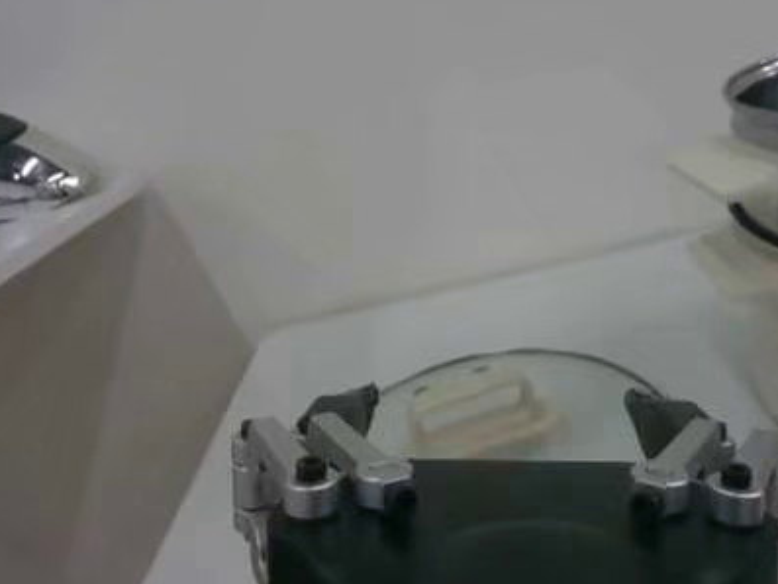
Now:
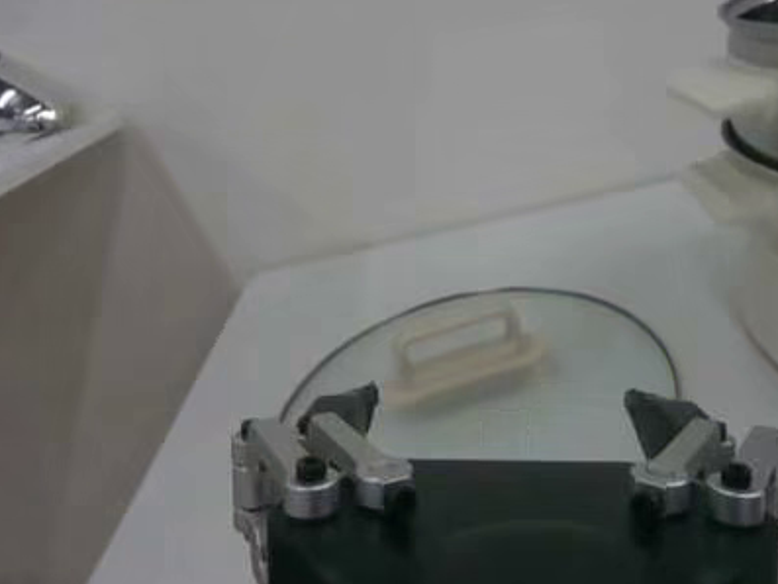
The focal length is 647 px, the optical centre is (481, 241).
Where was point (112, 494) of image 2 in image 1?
[121, 553]
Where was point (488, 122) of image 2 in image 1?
[498, 182]
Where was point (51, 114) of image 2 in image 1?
[74, 181]
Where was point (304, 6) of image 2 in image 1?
[319, 75]
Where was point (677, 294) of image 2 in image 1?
[687, 357]
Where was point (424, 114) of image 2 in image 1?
[435, 175]
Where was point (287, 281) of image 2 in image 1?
[300, 340]
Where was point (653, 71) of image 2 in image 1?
[658, 131]
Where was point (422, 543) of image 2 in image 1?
on the gripper
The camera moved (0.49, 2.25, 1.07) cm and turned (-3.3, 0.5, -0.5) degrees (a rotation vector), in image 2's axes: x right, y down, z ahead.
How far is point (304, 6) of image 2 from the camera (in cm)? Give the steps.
Same point in image 1: (319, 75)
Lens distortion: small
Corrected for the turn = (319, 75) rotated by (3.3, -0.5, 0.5) degrees = (312, 33)
Disparity in y = 33 − 6 = 27 px
Pixels from centre = 33 − 241 = -208 px
Depth = (focal length × move down − pixels from centre × move ahead) / disparity = (647 × 2.25 − (-208) × 1.07) / 27 = (1455.75 − (-222.56)) / 27 = 1678.31 / 27 = 62.2 cm
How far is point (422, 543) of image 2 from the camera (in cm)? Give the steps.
Same point in image 1: it moves with the camera, so can't triangulate
Estimated depth ≈ 13.0 cm
